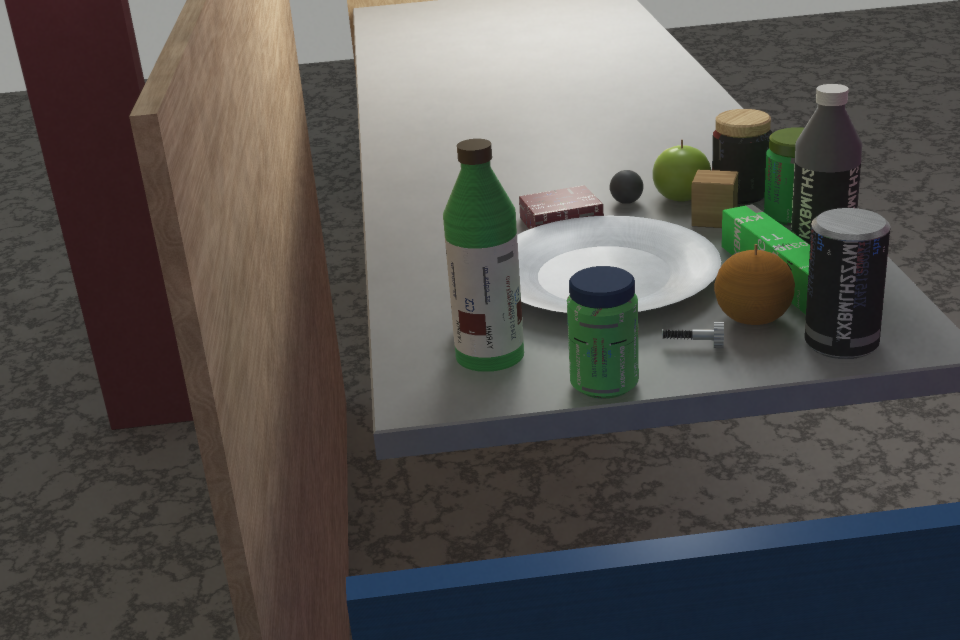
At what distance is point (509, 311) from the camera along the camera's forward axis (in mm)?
1095

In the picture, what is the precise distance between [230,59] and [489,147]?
0.451 metres

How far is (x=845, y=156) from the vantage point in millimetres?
1186

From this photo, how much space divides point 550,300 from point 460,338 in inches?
5.37

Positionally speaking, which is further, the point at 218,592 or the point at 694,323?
the point at 218,592

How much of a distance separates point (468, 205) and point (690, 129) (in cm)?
69.9

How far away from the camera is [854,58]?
5048 millimetres

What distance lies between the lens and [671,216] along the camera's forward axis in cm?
140.2

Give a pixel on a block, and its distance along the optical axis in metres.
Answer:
(713, 196), 1.347 metres

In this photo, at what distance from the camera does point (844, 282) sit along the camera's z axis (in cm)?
105.2

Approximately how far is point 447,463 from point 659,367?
5.144ft

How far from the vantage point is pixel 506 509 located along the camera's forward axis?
2.467 meters

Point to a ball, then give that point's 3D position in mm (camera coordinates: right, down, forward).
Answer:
(626, 186), at (171, -156, 1419)

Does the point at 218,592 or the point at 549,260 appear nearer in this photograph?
the point at 549,260

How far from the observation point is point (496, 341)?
3.615 feet

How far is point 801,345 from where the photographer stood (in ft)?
3.668

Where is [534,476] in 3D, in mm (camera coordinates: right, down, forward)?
(115, 329, 2563)

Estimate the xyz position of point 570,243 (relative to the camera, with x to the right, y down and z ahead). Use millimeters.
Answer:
(99, -84, 1336)

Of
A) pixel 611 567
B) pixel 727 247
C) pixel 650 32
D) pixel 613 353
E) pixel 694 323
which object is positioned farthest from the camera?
pixel 650 32
